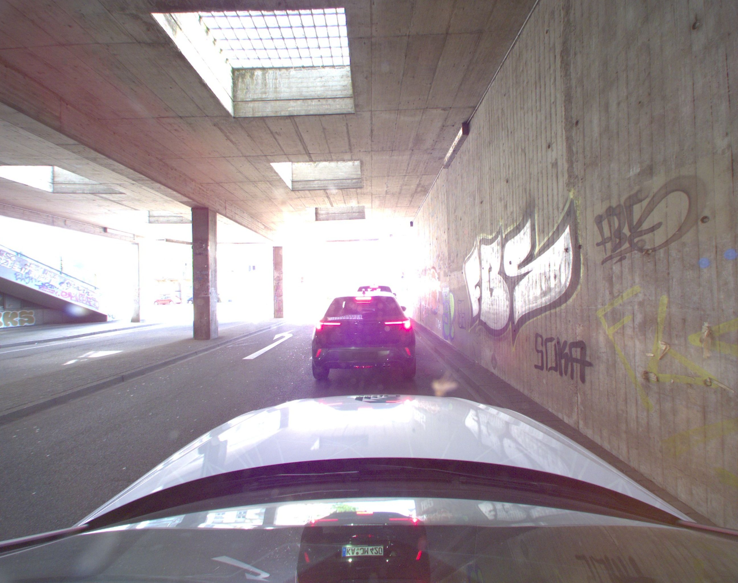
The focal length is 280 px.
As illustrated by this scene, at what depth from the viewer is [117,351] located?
7.52 meters

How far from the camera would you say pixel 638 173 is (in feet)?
6.94

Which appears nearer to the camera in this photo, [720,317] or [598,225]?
[720,317]

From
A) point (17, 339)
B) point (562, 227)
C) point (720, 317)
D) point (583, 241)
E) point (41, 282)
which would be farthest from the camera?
point (41, 282)

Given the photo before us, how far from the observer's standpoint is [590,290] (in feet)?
8.56

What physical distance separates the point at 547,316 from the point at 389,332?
2.19 metres

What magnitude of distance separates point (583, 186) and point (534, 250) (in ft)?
3.07

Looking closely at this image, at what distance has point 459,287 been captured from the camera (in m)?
6.55

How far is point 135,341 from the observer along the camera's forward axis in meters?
9.16

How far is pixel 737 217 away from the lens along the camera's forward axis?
156 cm

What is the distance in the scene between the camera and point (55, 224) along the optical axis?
11.6 m

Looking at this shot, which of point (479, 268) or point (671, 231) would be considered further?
point (479, 268)

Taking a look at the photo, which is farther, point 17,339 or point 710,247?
point 17,339

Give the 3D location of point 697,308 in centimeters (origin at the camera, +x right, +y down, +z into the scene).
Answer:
(205, 12, 176)

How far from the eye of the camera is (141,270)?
15.9 meters

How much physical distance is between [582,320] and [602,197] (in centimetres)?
113

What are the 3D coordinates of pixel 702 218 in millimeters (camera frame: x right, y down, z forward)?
(2037, -435, 1712)

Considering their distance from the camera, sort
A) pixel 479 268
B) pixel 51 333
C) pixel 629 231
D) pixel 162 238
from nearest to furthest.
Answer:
pixel 629 231, pixel 479 268, pixel 51 333, pixel 162 238

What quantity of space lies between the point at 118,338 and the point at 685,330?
559 inches

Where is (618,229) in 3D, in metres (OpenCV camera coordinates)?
(2.03, -0.50, 2.30)

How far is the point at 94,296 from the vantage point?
14836 millimetres

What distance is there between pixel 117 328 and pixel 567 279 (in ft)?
57.9

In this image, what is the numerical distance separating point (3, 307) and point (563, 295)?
2112 centimetres
